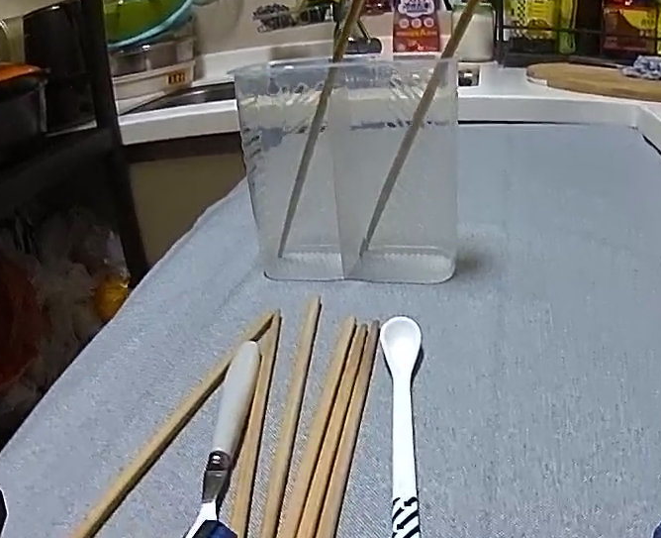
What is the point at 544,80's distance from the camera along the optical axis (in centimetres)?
92.7

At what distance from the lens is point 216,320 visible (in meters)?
0.402

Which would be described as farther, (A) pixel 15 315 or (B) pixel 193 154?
(B) pixel 193 154

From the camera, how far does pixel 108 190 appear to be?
985 millimetres

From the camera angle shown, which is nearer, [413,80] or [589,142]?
[413,80]

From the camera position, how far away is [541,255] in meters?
0.438

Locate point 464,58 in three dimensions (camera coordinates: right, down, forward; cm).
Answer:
(27.9, -47.5, 128.0)

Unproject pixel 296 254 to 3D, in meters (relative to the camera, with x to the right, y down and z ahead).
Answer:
(-0.025, -0.011, 0.439)

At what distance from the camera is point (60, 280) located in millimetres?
980

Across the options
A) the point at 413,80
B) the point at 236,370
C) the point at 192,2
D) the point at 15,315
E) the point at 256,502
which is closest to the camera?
the point at 256,502

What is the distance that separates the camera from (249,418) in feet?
0.972

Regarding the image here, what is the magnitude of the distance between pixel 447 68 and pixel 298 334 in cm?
18.8

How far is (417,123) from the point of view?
382 mm

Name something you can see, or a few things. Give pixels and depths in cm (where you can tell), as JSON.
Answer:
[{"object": "white spoon", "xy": [403, 456], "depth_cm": 25.7}, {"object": "clear two-compartment holder", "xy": [351, 178]}]

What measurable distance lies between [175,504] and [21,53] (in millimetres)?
1149

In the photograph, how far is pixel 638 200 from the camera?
0.525m

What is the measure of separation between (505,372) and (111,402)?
0.732 feet

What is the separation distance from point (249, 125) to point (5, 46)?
0.987 metres
